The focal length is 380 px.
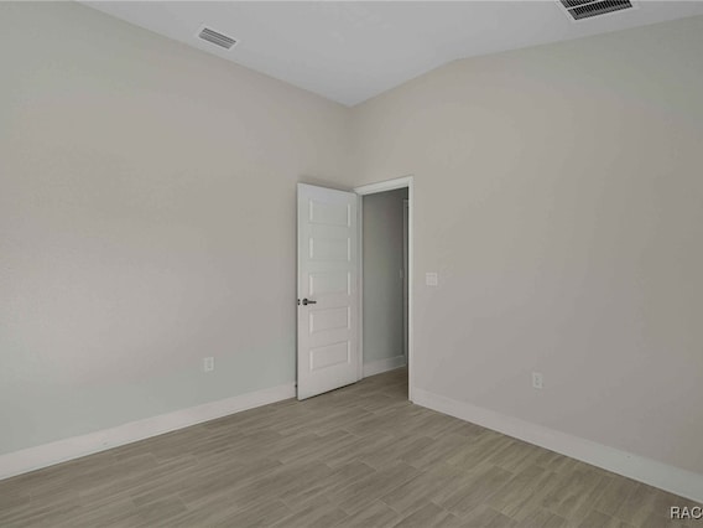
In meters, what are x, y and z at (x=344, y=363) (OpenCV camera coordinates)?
(-0.07, 1.13, 4.27)

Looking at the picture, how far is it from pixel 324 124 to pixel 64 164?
2.46m

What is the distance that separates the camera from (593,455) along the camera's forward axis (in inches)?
101

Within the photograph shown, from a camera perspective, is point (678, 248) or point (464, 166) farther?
point (464, 166)

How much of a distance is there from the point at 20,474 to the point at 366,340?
126 inches

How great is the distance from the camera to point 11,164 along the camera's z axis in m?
2.56

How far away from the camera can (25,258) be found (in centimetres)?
260

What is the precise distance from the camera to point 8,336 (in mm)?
2548

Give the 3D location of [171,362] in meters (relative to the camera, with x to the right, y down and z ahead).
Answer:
(-1.50, 0.82, 3.20)

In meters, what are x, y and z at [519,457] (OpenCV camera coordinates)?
(1.22, 1.40, 2.67)

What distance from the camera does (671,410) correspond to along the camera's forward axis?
228 cm

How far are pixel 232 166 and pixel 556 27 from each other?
2.84 metres

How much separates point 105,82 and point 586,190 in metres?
3.64

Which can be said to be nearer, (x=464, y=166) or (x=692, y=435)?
(x=692, y=435)

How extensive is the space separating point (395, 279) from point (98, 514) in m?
3.74

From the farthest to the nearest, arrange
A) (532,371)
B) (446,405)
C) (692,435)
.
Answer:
(446,405), (532,371), (692,435)

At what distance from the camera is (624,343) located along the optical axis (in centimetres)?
246

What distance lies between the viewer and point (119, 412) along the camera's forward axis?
2.95m

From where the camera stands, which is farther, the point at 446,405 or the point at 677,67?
the point at 446,405

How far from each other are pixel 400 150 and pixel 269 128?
1.36m

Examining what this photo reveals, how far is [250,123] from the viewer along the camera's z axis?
3.68 metres

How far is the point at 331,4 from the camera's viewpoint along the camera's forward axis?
8.58 feet

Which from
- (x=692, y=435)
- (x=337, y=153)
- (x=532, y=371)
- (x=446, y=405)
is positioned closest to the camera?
(x=692, y=435)
